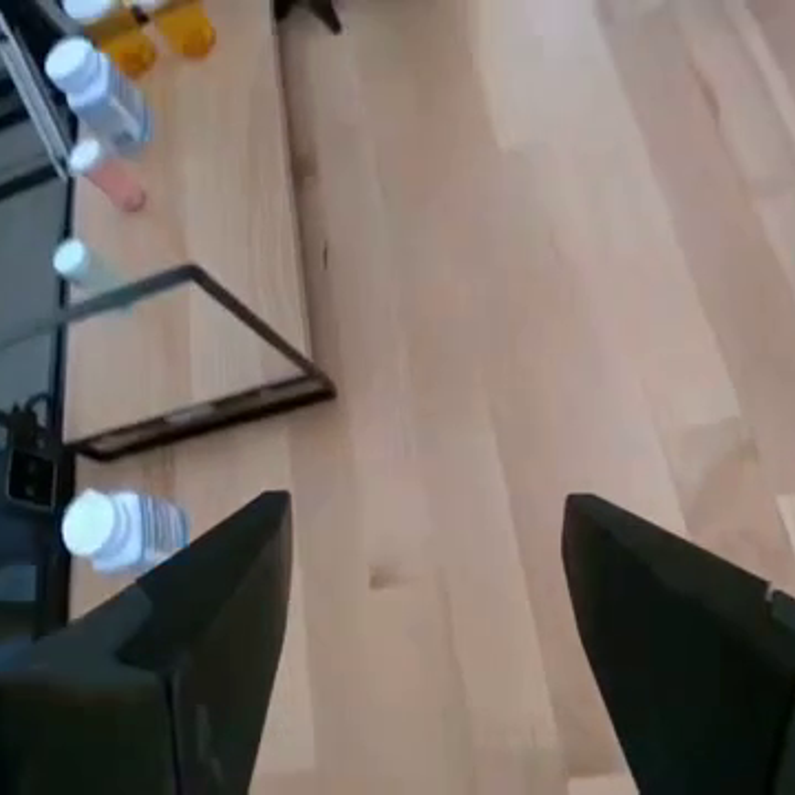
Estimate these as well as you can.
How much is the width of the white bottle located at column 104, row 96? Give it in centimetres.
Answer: approximately 4.6 centimeters
